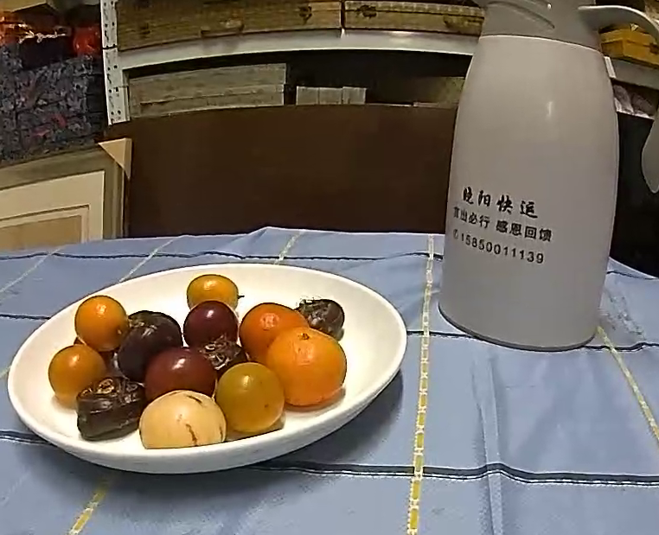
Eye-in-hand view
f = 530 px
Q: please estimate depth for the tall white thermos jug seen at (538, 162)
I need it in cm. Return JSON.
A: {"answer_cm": 35.0}
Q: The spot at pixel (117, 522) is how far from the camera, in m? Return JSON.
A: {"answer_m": 0.216}
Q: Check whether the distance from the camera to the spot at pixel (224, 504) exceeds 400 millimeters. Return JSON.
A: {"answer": false}
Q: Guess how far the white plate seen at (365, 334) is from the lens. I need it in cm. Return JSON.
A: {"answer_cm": 35.8}
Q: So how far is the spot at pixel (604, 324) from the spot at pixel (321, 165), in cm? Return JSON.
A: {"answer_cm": 83.2}
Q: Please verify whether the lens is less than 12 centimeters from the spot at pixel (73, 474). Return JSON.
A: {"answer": false}
